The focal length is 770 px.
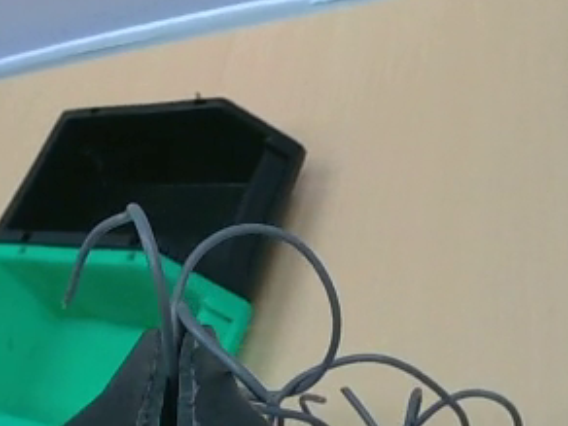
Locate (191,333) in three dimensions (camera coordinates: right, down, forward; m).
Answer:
(-0.017, 0.021, 0.135)

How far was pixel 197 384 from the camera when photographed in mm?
107

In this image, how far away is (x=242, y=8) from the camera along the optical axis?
69.7 centimetres

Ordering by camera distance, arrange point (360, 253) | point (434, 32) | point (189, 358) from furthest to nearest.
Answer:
1. point (434, 32)
2. point (360, 253)
3. point (189, 358)

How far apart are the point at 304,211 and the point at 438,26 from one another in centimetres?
18.0

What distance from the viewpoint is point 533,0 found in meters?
0.563

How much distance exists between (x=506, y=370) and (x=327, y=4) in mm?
370

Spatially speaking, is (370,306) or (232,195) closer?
(370,306)

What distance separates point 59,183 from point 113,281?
0.374ft

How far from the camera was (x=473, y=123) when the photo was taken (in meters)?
0.514

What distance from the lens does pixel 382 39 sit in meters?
0.597

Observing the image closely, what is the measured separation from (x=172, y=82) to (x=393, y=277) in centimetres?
30.0

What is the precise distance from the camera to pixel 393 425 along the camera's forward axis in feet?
1.336

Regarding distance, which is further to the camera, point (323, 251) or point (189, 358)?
point (323, 251)

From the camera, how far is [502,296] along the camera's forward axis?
0.431 m

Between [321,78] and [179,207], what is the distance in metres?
0.149

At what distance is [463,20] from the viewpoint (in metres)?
0.578

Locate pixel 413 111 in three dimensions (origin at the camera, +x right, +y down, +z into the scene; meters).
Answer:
(0.087, -0.069, 0.540)

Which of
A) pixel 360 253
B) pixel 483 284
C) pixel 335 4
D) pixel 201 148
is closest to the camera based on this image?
pixel 483 284

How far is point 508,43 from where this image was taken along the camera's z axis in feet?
1.795

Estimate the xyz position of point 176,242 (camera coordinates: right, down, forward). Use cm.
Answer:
(-7.6, 2.1, 53.5)

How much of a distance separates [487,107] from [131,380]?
0.446 m

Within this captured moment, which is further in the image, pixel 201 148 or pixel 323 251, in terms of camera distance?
pixel 201 148
